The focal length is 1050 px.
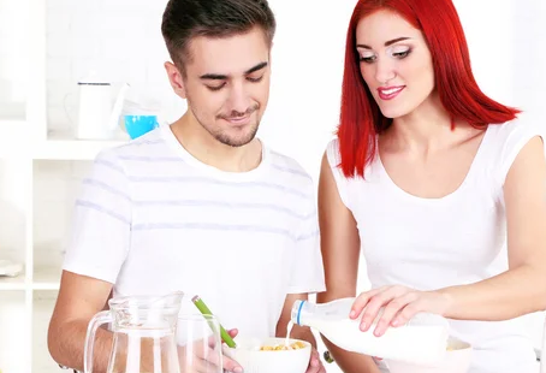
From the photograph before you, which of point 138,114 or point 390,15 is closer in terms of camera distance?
point 390,15

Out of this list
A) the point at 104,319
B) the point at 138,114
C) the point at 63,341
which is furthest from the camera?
the point at 138,114

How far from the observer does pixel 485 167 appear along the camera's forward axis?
2.25m

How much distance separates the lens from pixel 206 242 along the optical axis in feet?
6.90

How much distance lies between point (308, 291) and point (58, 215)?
1921 mm

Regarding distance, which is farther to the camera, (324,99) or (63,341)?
(324,99)

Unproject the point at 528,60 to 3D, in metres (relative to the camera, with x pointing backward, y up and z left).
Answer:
(-4.06, 0.48, -0.99)

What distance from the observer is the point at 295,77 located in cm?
407

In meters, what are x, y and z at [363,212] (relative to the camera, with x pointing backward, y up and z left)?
(-2.34, -0.06, -0.20)

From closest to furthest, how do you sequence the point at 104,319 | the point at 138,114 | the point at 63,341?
the point at 104,319 → the point at 63,341 → the point at 138,114

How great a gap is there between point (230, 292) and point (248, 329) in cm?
9

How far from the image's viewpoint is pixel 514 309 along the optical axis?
2.05 metres

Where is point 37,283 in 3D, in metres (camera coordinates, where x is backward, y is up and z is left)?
(-3.64, -0.34, 0.82)

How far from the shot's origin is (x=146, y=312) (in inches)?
57.0

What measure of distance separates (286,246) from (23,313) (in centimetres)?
209

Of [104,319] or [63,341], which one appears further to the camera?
[63,341]

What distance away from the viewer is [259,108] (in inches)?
81.6

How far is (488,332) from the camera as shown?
7.33 ft

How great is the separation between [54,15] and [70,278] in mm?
2099

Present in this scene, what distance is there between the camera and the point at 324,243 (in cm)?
239

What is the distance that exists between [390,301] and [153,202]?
609 millimetres

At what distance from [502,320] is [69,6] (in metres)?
2.36

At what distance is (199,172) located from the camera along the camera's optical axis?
2124 mm
